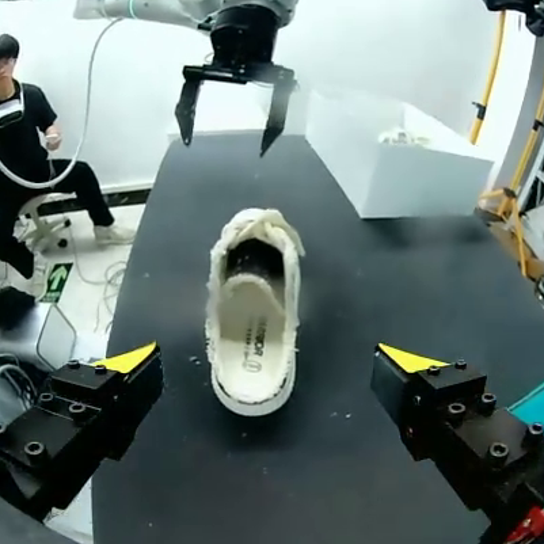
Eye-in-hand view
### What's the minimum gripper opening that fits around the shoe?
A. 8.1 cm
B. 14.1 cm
A

